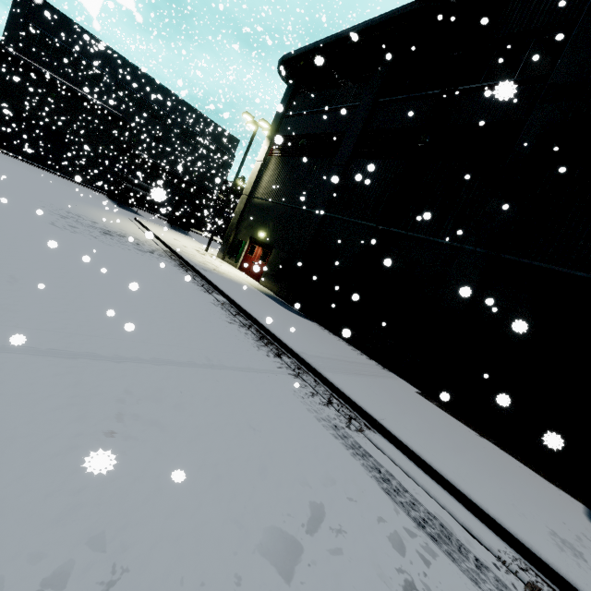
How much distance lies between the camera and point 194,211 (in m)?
30.9

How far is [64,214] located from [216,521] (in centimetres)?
1553

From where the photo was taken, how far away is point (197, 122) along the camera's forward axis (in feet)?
132

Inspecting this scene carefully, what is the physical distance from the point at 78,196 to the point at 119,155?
58.5 feet

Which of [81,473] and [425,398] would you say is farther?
[425,398]

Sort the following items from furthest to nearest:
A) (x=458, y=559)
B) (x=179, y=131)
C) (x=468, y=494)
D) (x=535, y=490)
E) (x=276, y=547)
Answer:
(x=179, y=131) > (x=535, y=490) > (x=468, y=494) > (x=458, y=559) > (x=276, y=547)

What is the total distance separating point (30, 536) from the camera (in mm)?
2016

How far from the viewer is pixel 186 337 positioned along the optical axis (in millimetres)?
6305

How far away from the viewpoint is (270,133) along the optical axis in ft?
67.5

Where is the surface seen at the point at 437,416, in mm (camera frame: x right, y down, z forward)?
(3753, 3191, 7824)

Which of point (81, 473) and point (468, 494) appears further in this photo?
point (468, 494)

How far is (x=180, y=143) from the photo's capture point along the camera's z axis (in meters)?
40.1

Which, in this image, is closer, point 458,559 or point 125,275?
point 458,559

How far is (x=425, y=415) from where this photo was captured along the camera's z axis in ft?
24.4

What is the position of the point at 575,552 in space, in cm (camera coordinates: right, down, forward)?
(412, 378, 434)

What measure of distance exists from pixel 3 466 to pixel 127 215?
26656 mm

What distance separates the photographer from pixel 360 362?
984cm

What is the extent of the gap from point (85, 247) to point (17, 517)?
9474 mm

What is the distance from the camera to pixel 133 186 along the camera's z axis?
94.9 ft

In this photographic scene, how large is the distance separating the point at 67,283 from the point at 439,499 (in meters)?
7.99

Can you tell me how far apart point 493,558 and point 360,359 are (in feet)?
21.2

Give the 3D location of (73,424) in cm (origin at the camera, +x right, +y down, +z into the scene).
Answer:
(-226, 131, 301)

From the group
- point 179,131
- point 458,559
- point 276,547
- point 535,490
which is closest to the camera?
point 276,547
